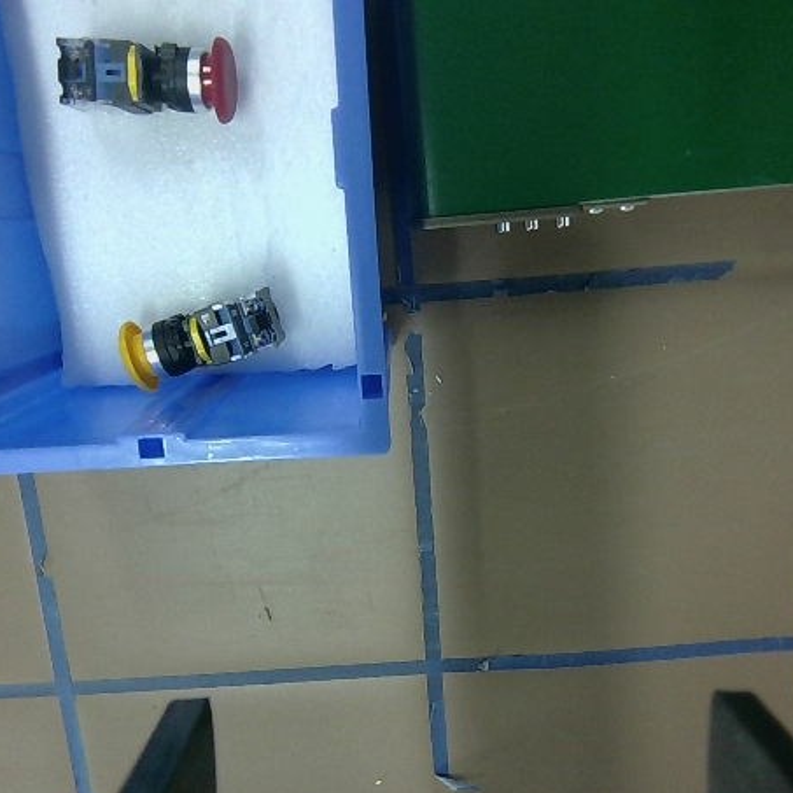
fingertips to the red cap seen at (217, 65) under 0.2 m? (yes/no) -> No
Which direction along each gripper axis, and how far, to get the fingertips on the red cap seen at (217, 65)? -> Left 0.094 m, then up 0.202 m, then forward 0.243 m
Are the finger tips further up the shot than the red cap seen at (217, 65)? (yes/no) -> No
